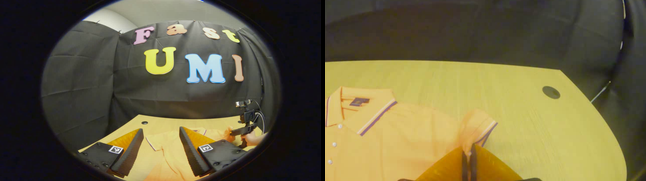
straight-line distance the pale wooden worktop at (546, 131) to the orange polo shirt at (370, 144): 11.4 inches
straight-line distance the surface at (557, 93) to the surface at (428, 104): 12.1 inches
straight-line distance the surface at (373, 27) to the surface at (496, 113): 16.6 inches
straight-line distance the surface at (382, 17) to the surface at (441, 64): 9.6 inches
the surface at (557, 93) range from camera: 13.0 inches
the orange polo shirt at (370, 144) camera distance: 5.6 inches
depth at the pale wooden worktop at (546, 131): 8.8 inches
